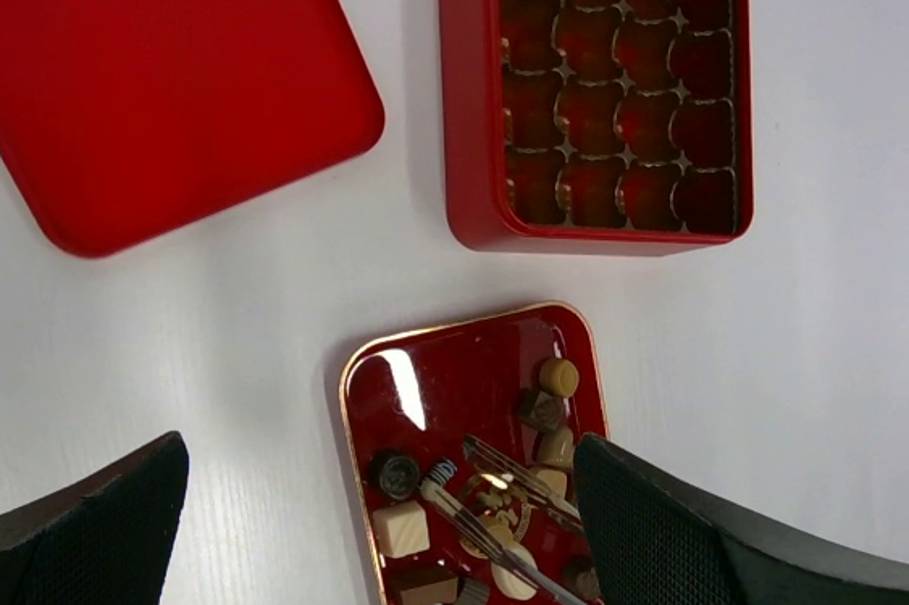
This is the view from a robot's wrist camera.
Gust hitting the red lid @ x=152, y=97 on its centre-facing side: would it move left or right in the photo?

left

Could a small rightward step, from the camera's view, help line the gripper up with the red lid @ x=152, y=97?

no

